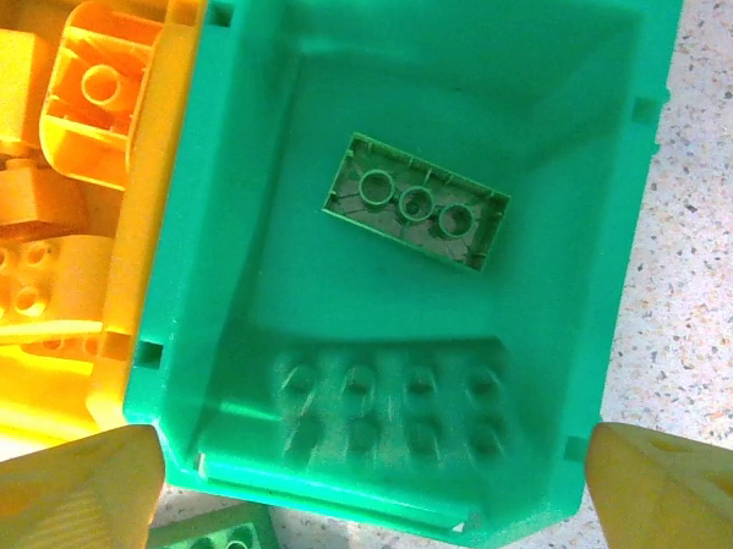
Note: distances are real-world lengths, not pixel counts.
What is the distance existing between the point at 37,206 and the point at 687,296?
0.255 m

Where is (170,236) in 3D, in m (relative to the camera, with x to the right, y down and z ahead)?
(-0.050, -0.010, 0.121)

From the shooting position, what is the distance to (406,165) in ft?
0.592

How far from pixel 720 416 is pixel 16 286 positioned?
27.5 cm

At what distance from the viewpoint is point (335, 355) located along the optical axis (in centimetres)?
19.6

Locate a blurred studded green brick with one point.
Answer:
(389,400)

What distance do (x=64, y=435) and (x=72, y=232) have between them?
0.078 meters

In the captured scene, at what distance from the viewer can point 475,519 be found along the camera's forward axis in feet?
0.514

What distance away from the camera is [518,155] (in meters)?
0.192

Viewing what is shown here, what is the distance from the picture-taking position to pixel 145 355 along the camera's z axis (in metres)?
0.122

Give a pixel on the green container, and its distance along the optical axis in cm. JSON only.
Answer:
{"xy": [255, 120], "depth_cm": 14.8}

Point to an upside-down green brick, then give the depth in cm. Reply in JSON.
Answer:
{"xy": [417, 202], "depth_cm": 18.1}

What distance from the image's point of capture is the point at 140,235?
12.3 centimetres

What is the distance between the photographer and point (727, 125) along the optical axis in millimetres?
199

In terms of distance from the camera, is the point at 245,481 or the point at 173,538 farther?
the point at 173,538

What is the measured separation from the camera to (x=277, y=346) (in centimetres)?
19.7

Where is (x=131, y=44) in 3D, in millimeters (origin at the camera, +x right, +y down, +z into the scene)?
(-77, -76, 156)

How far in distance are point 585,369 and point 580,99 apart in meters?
0.081

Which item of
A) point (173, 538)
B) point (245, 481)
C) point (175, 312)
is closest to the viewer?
point (175, 312)

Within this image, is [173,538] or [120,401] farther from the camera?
[173,538]
